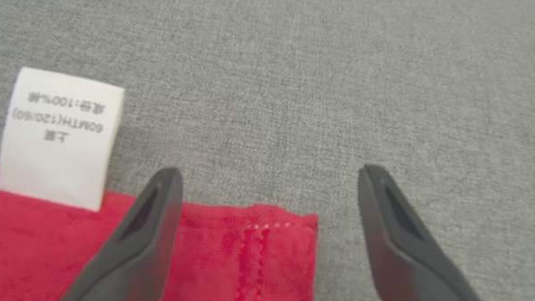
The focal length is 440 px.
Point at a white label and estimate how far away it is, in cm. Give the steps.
Pixel: (60, 137)
Edges: (44, 199), (72, 76)
Apparent span = sqrt((72 - 44)**2 + (199 - 76)**2) = 126 px
Real span ~ 3.1 cm
Distance = focal length * real span / apparent span = 440 * 3.1 / 126 = 10.8 cm
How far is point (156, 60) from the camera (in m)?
0.149
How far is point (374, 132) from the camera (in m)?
0.144
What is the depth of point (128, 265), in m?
0.076
